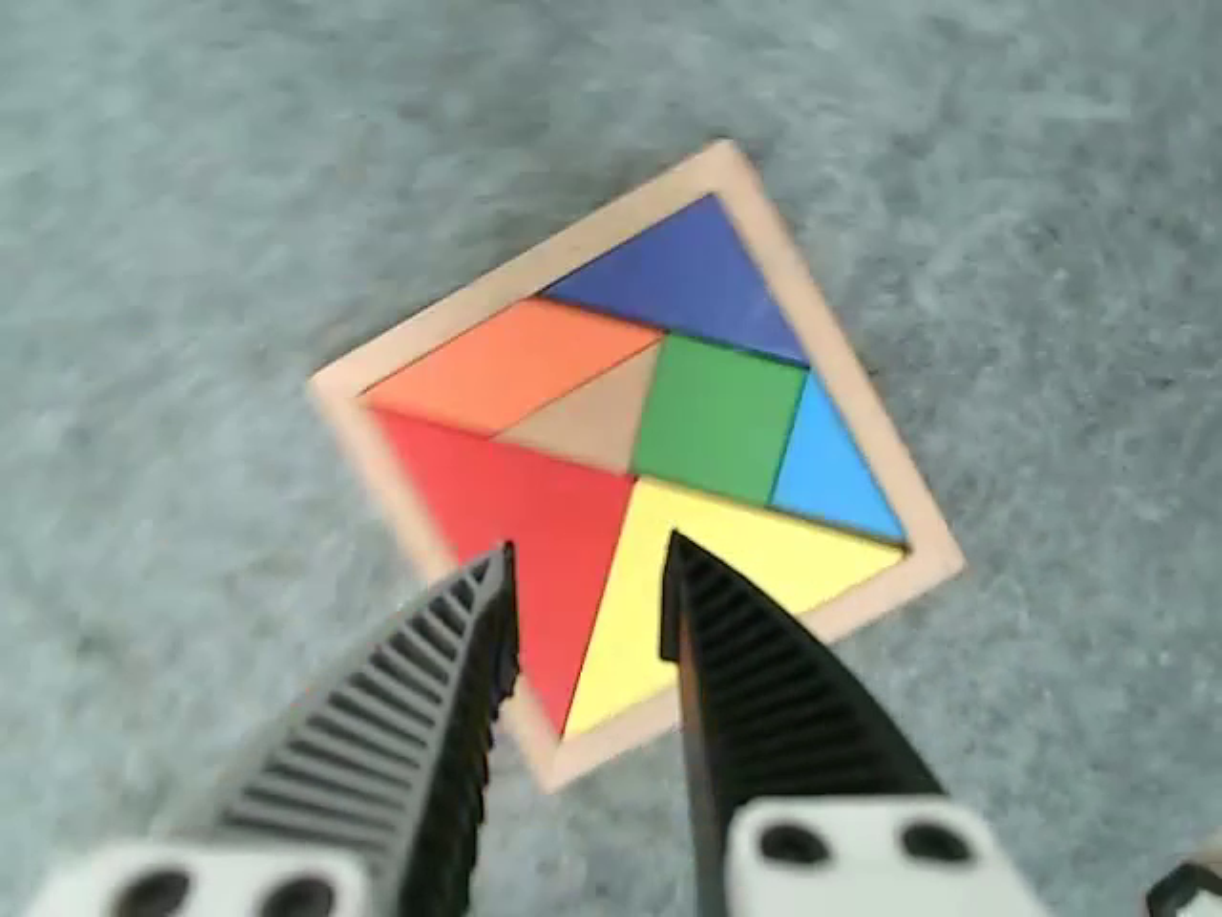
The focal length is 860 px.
To reach the brown triangle located at 590,423, which way would the square wooden tray located at 335,392 need to slide across the image, right or left? Answer in JSON.
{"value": "right"}
To reach the square wooden tray located at 335,392, which way would the green square located at 718,419 need to slide across the image, right or left? Answer in JSON.
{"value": "left"}
The green square located at 718,419 stays where it is. Does the orange parallelogram located at 514,362 need to be moved left or right to reach it? Answer in JSON.
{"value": "right"}
The light blue triangle located at 833,478 stays put; if you carried the brown triangle located at 590,423 there, would you move it right or left across the image? Answer in JSON.
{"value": "right"}
